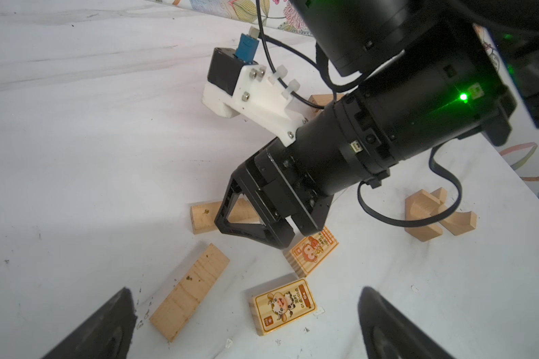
1. If a robot sorting these two by position mixed up its rule and ordered them left-to-right instead of right-to-left, which comes first, the plain wood block at (176, 309) or the monkey-printed block at (279, 306)?
[a] the plain wood block
[b] the monkey-printed block
a
2. Suppose a toss meant for the plain wood block at (176, 309) hit the monkey-printed block at (279, 306) instead. Did it go wide to the left or right of the target, as seen by the camera?
[a] left
[b] right
b
